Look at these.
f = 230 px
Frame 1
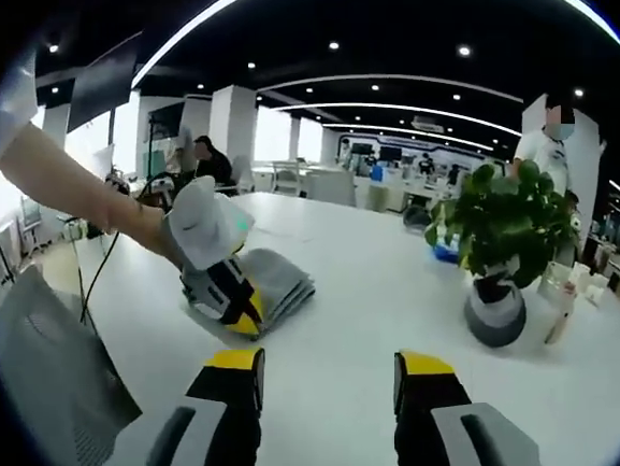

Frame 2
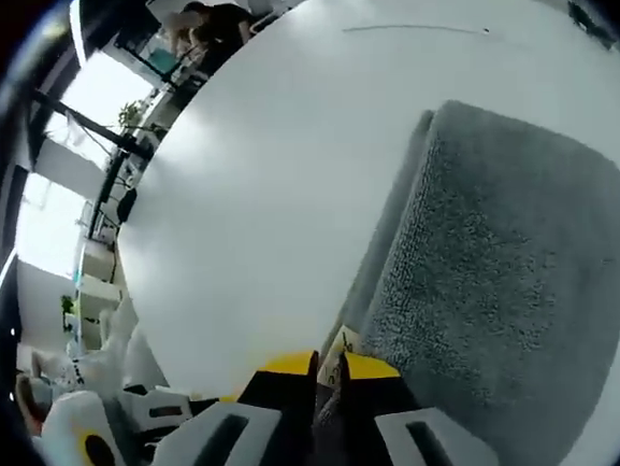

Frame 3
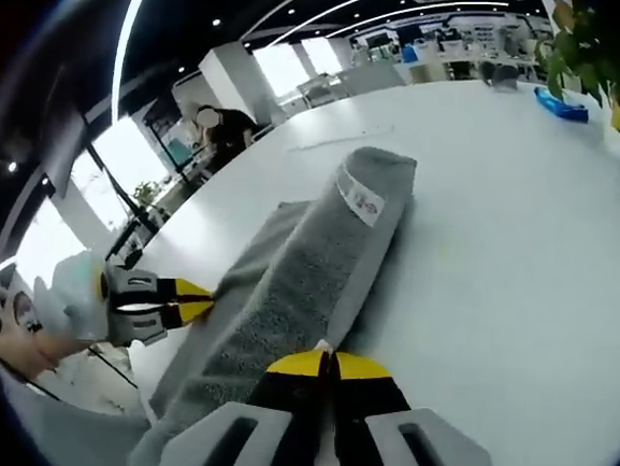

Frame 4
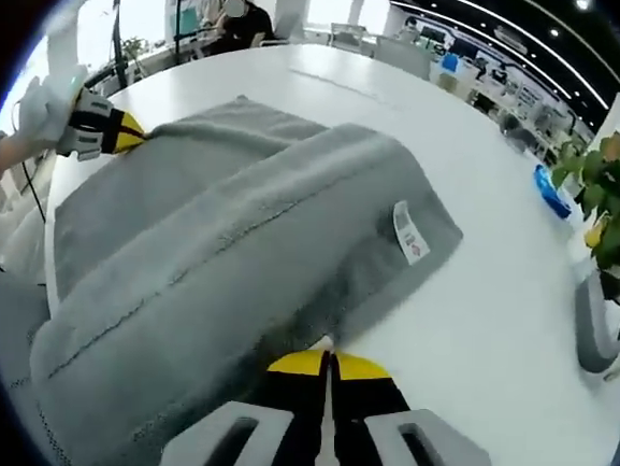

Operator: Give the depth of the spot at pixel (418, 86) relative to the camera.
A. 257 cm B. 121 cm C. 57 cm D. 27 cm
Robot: C
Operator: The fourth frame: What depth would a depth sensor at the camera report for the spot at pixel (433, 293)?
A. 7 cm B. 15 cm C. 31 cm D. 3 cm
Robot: B
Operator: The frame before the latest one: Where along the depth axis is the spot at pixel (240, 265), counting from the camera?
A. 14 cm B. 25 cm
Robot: B
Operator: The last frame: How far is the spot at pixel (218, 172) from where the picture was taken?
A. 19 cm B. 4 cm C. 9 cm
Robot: A
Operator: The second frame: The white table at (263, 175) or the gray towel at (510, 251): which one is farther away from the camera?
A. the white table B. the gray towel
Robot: A
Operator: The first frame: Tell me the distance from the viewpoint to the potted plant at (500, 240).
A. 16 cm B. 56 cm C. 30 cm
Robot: C
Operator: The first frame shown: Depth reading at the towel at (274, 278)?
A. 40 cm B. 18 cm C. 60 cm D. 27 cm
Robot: A
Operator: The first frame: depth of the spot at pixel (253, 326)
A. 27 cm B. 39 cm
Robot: A
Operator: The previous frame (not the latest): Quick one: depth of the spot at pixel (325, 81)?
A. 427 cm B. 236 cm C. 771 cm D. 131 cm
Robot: B
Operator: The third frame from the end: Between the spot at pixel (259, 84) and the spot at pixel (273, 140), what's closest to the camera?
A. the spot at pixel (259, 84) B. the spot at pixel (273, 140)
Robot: B
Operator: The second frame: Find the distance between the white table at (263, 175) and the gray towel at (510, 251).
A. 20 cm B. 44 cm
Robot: A
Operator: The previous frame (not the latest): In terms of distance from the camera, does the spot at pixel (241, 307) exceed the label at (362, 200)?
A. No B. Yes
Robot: B
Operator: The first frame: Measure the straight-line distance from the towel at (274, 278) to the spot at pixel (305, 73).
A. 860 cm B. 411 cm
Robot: B
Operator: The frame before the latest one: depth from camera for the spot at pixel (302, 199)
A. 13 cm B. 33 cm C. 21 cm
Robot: B
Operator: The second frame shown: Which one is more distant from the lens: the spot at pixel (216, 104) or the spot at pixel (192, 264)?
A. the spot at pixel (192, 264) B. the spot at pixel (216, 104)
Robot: B
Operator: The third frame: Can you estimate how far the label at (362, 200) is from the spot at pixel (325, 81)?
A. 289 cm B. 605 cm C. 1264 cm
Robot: A
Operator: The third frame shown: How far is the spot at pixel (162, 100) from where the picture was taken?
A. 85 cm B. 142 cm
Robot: B
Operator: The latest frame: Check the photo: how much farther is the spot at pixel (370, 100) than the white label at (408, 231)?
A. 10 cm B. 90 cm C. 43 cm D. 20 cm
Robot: D
